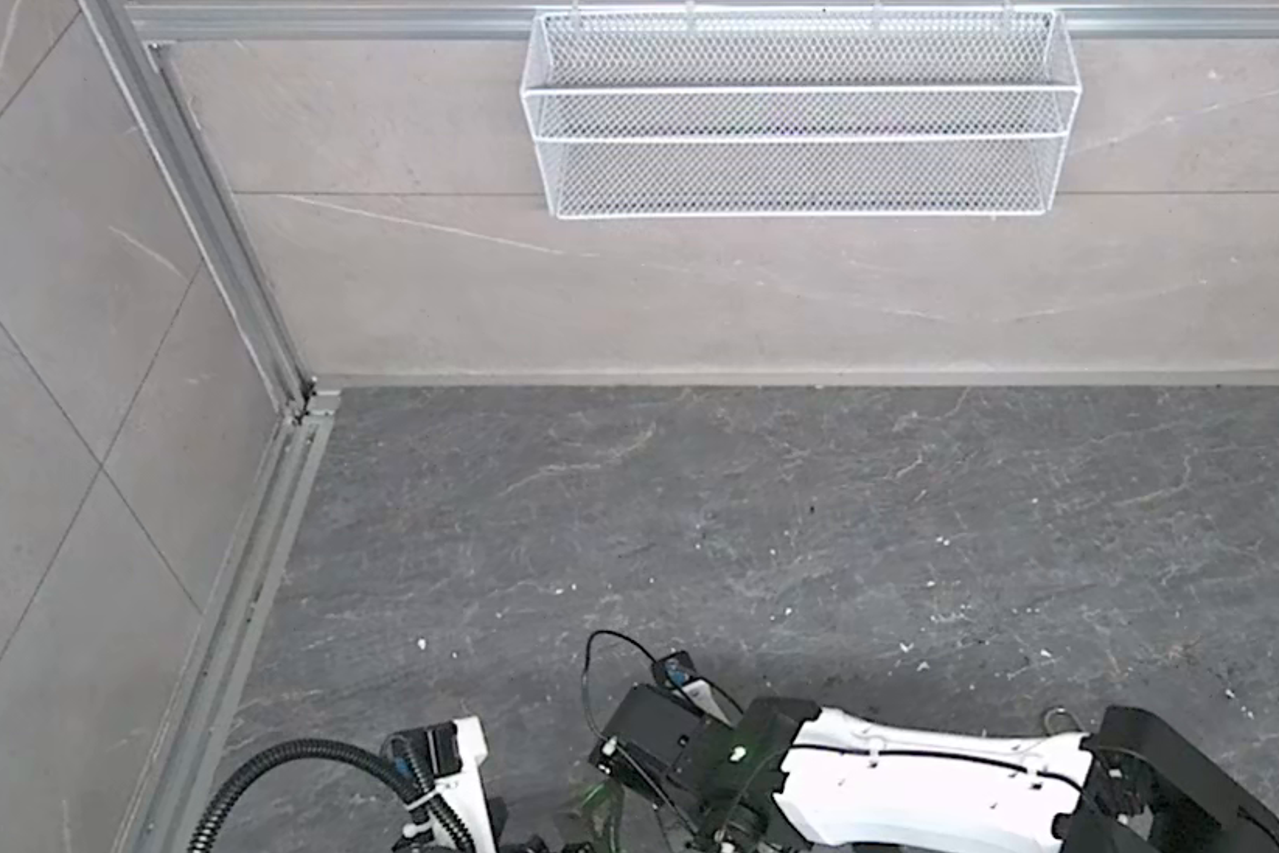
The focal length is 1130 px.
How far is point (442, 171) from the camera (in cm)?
106.1
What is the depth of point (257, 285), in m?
1.151
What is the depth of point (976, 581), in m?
1.072
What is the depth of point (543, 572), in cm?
107.0
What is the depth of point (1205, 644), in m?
1.029
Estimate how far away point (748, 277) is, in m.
1.167
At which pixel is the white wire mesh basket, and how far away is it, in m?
(636, 129), 1.023 m
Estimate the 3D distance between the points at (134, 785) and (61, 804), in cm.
10.2
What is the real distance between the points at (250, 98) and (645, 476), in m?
0.497
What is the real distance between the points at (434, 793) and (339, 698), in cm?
40.3
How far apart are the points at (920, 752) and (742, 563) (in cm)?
49.8
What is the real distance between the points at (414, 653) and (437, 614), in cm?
4.2
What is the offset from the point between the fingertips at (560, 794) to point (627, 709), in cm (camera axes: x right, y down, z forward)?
5.3, -7.0, -5.8
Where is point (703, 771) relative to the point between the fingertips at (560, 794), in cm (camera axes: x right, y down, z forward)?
10.2, -3.3, -6.7
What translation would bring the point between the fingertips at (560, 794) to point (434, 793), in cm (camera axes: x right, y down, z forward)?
-4.5, -3.7, -13.2
